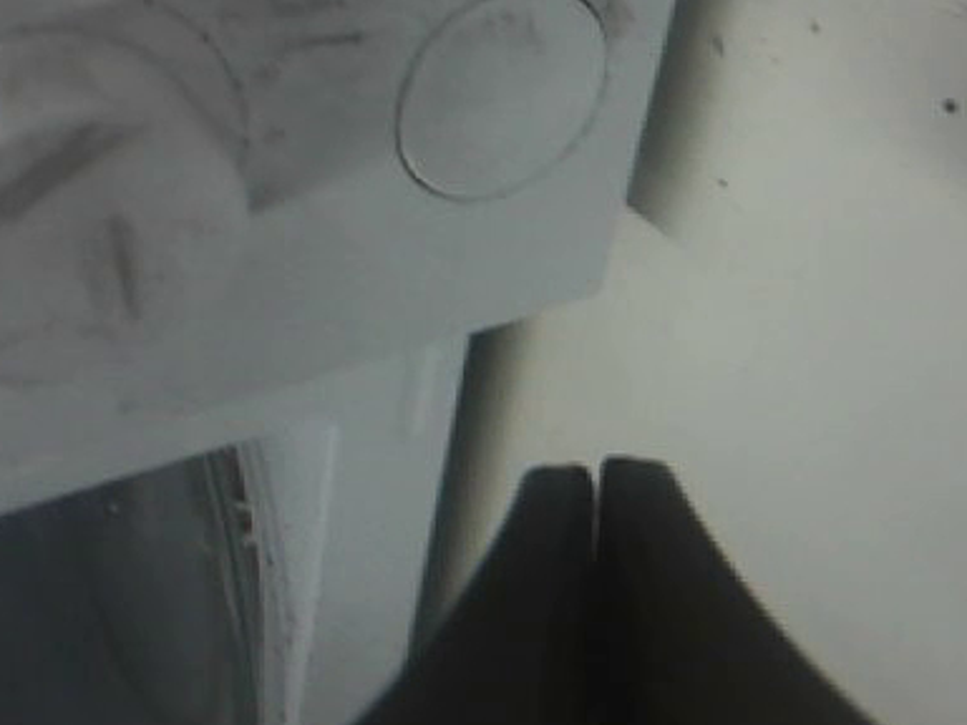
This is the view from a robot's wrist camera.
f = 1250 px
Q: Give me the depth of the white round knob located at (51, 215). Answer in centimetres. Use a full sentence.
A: The distance from the camera to the white round knob located at (51, 215) is 13.0 centimeters.
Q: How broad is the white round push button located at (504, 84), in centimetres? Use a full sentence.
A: The real-world width of the white round push button located at (504, 84) is close to 3.4 centimeters.
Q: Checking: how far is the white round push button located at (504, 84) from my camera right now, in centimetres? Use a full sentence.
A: The white round push button located at (504, 84) appears at a camera distance of 17.9 centimeters.
